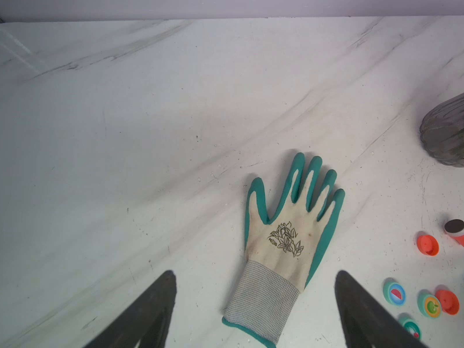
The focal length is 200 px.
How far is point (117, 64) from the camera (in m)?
0.313
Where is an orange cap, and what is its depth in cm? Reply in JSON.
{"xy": [428, 244], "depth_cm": 27.9}
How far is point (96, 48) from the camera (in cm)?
31.7
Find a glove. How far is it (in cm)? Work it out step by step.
Location: (286, 241)
Endpoints: (244, 232), (319, 262)
Span in pixels = √((319 - 244)² + (262 - 232)²) = 81 px
Physical span ≈ 10.3 cm
Distance = focal length × physical span / span in pixels = 200 × 10.3 / 81 = 25.4 cm
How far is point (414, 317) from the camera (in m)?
0.253
